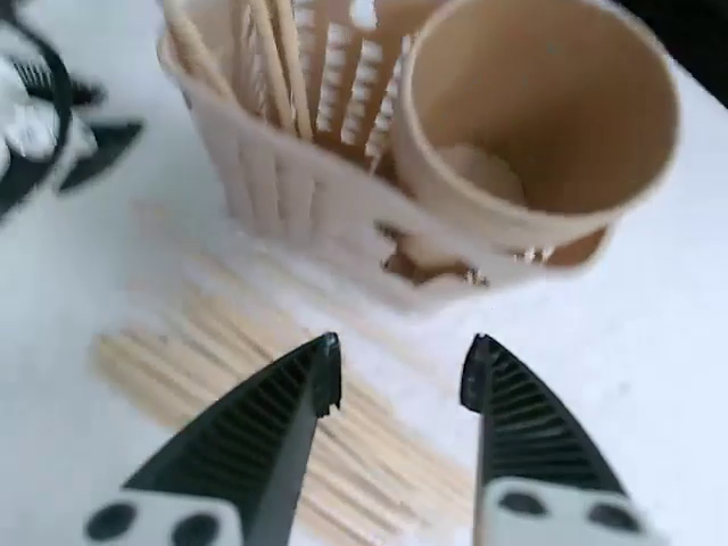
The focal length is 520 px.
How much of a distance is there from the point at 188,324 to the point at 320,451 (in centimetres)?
9.7

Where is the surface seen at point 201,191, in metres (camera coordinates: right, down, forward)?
(-0.091, -0.043, 0.301)

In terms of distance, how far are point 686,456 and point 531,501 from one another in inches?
12.10

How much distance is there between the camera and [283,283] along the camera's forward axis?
296 mm

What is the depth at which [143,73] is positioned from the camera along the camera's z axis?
12.30 inches

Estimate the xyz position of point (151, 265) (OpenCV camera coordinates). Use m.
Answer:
(-0.113, 0.000, 0.284)

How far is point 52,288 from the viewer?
0.895 ft

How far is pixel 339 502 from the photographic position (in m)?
0.269

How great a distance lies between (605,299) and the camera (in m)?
0.329

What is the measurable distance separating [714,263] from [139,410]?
370 millimetres

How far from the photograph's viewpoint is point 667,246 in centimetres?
34.6

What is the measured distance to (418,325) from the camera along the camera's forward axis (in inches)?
11.96

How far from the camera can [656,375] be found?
32.4 centimetres

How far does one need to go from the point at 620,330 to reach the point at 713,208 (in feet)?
0.392

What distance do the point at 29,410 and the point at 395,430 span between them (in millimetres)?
186

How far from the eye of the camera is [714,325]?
1.112 ft

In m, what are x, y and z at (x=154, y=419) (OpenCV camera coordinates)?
(-0.104, 0.079, 0.266)

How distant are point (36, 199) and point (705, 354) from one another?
16.23 inches
